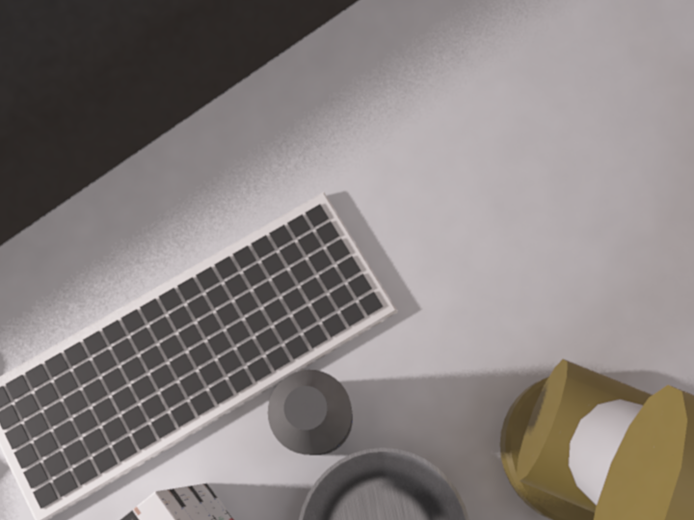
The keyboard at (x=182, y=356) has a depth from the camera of seven hundred forty-three millimetres.
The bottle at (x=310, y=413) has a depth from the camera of five hundred eighty-four millimetres.
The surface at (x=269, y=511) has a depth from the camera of seven hundred twenty-nine millimetres.
